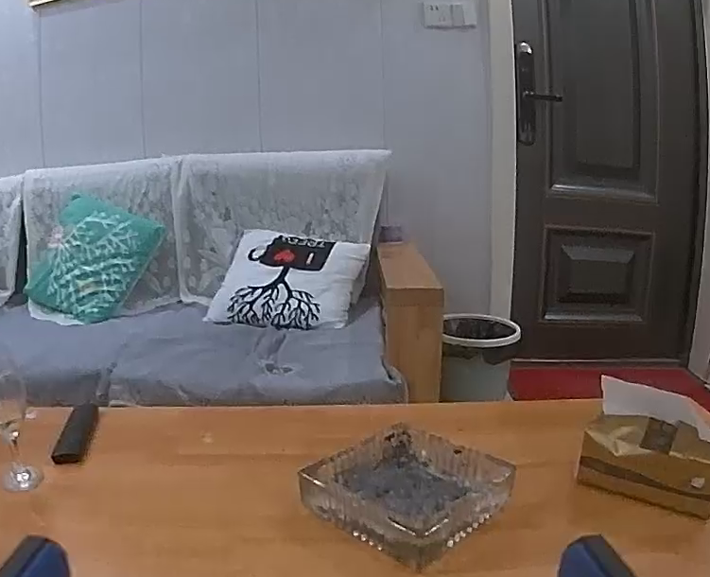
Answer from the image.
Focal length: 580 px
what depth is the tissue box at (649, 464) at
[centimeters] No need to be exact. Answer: Depth: 50 cm.
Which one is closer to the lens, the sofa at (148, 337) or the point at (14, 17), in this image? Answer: Going with the sofa at (148, 337).
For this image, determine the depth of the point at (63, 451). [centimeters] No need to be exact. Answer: It's about 59 cm away.
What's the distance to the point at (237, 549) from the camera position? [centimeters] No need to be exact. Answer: 46 cm from the camera.
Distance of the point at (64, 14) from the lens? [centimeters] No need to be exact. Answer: I'd estimate 172 cm.
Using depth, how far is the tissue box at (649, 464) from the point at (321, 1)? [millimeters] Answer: It comes to 1716 mm.
